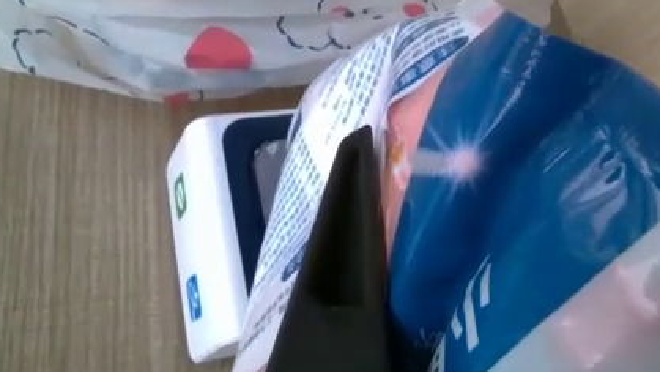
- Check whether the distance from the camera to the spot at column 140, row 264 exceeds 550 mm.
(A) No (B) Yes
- A
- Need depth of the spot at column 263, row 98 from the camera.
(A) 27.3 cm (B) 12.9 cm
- A
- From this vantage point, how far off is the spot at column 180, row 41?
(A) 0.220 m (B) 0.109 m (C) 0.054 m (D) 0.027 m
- A
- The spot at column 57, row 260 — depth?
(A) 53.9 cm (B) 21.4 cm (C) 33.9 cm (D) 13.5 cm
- B
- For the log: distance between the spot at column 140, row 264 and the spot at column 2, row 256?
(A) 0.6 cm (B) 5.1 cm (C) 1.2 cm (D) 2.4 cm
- B
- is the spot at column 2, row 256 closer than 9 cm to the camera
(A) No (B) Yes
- A
